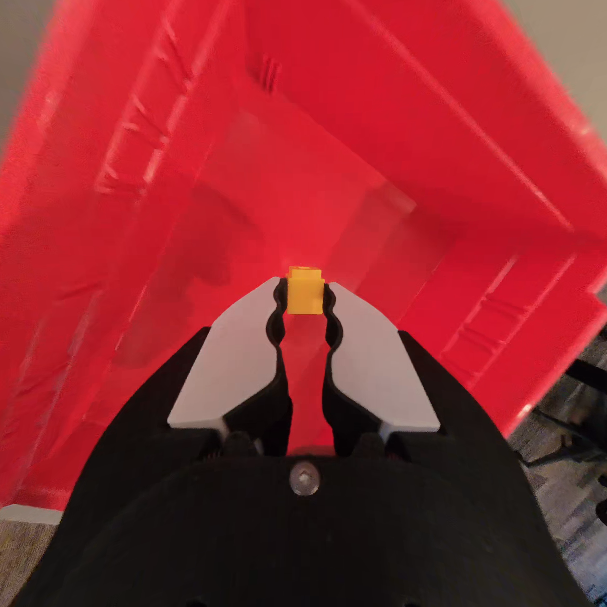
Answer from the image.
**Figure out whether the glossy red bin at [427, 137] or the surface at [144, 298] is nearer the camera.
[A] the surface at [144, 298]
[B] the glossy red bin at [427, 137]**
[B]

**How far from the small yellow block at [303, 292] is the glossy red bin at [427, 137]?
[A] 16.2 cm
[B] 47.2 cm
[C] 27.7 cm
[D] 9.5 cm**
[D]

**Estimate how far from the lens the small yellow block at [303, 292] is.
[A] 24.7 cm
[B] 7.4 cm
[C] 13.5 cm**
[C]

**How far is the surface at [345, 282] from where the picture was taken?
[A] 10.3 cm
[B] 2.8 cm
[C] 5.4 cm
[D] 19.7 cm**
[D]

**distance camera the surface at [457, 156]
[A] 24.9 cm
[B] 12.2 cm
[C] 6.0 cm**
[B]

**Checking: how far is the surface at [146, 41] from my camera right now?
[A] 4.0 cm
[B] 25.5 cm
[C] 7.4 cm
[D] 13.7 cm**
[C]

